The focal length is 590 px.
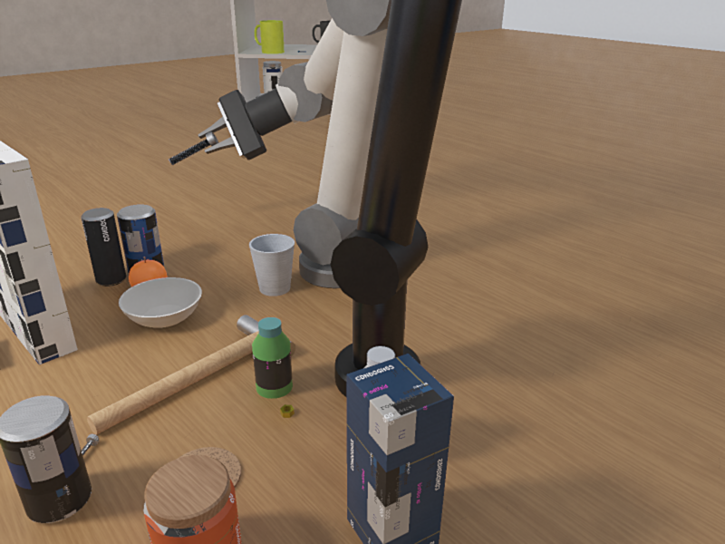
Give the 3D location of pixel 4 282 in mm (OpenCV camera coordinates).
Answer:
(-516, 15, 852)

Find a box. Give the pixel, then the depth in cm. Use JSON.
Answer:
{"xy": [397, 451], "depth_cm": 50.7}

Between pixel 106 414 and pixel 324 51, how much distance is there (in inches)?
25.84

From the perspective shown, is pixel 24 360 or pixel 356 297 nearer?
pixel 356 297

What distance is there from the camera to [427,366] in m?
0.87

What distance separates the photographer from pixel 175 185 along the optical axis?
1.55 metres

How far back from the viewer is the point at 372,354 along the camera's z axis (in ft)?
2.14

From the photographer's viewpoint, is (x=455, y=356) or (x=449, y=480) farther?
(x=455, y=356)

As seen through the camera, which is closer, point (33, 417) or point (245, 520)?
point (33, 417)

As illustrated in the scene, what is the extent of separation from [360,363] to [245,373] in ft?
0.58

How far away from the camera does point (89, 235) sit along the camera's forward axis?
3.345 feet

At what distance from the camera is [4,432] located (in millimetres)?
567

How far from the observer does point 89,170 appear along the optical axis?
1645mm

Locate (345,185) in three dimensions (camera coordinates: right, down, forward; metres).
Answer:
(-0.028, -0.145, 0.994)

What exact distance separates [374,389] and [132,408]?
390 mm

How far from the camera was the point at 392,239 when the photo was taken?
0.69m

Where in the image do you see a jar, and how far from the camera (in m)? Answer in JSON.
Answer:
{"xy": [191, 503], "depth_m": 0.524}

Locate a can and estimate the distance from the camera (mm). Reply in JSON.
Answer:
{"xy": [140, 235], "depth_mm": 1058}

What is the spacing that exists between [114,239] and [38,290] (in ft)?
0.77

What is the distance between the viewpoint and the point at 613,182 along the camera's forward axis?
160.1cm
